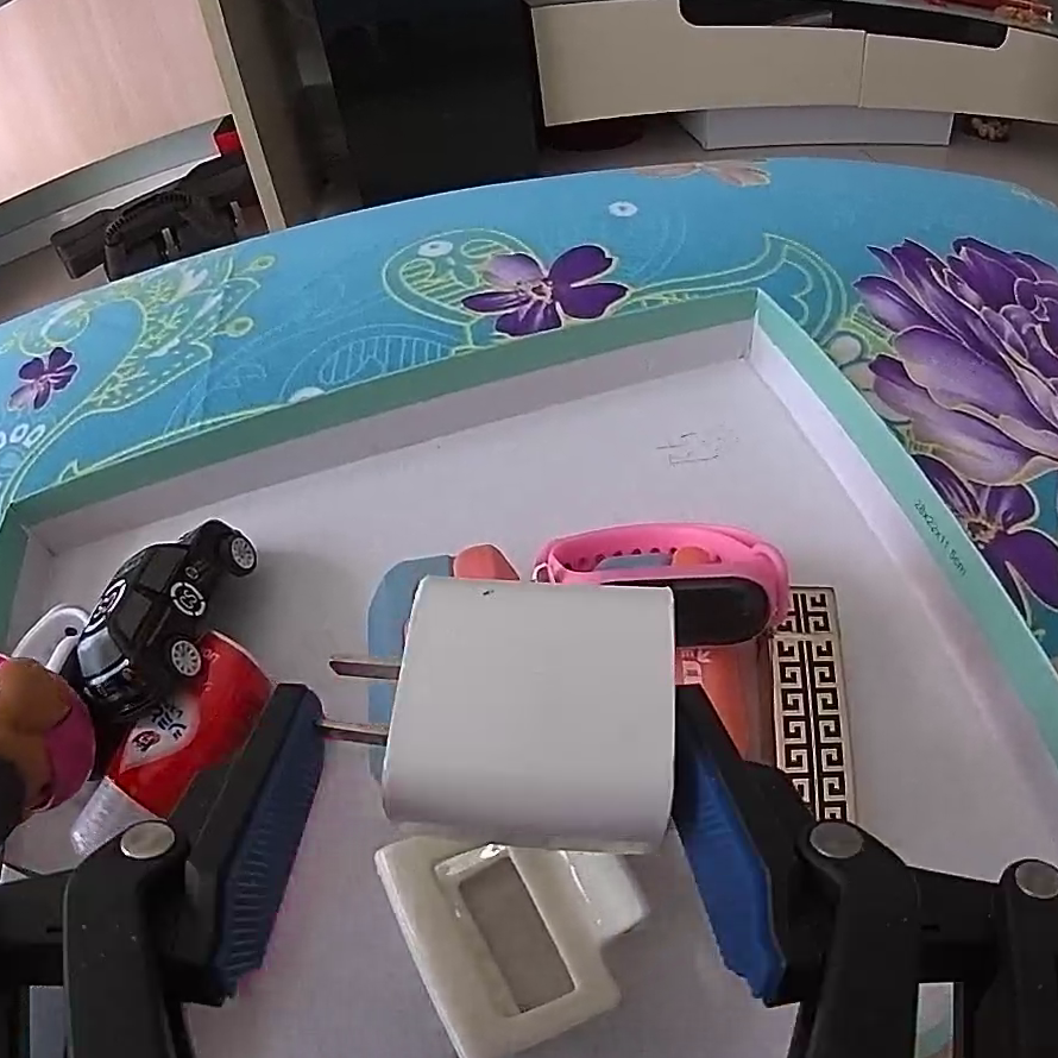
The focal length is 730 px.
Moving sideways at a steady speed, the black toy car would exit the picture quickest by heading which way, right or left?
Left.
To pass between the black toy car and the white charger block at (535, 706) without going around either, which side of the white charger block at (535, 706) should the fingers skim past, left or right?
Left.
